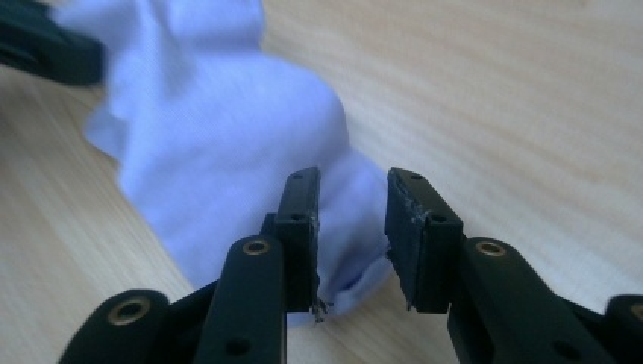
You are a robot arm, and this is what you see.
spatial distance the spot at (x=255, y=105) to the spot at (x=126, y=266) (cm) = 10.0
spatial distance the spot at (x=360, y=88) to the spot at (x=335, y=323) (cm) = 11.4
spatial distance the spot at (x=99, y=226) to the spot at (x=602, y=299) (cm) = 21.7
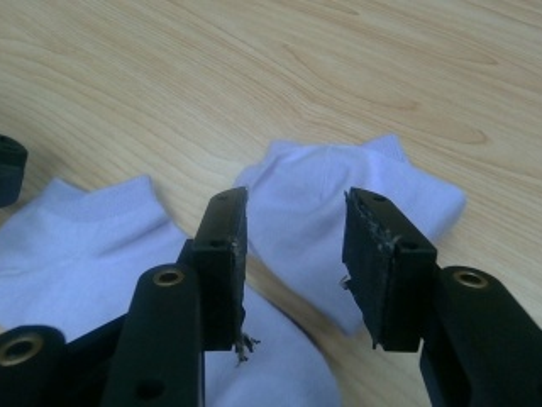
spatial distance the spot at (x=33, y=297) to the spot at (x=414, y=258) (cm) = 16.9
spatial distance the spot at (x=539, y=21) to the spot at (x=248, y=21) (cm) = 20.1
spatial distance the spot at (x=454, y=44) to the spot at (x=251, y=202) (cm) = 18.2
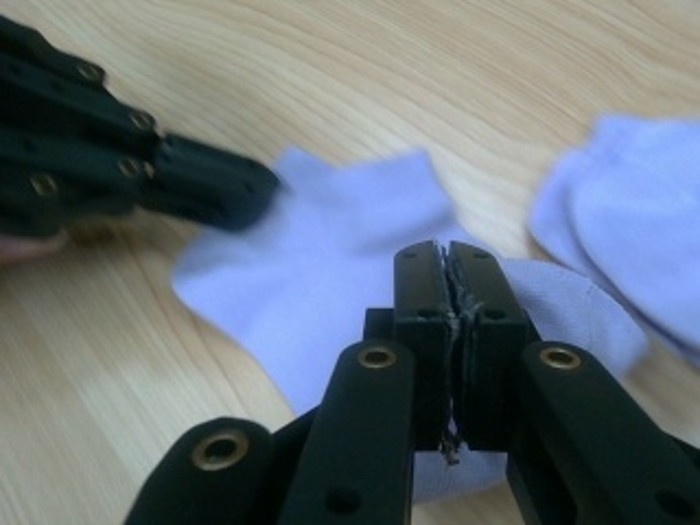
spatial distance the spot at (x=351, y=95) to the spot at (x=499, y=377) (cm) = 16.5
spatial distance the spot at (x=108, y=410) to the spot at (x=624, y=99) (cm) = 21.8
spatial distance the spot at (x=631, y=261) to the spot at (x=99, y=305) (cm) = 18.1
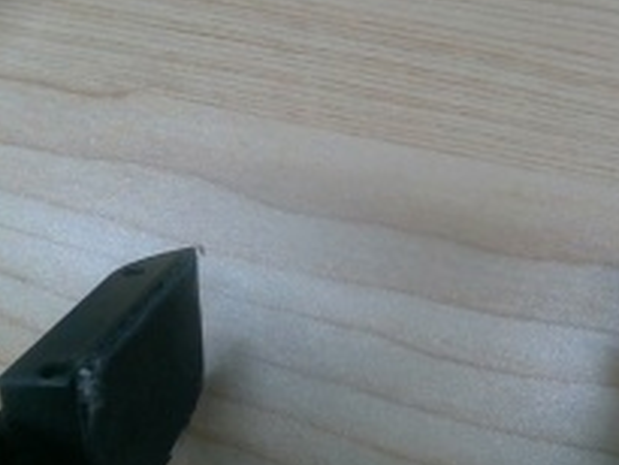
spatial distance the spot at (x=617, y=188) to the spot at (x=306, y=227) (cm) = 5.8
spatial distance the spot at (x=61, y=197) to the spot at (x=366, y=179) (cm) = 5.6
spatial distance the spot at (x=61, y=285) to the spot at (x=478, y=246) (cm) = 7.2
